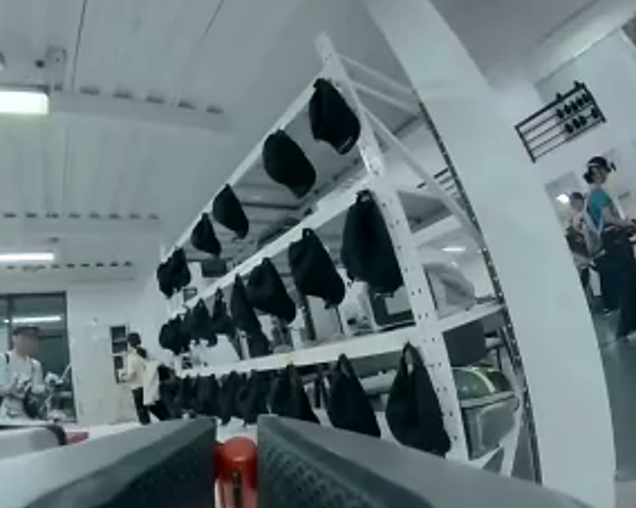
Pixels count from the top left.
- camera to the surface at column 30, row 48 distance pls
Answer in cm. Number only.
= 133
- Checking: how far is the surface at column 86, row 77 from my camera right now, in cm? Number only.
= 172
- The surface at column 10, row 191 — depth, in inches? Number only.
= 95
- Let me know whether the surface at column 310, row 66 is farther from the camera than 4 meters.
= No
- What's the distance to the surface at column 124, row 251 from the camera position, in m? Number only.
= 4.41
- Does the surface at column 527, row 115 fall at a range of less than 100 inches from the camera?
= No
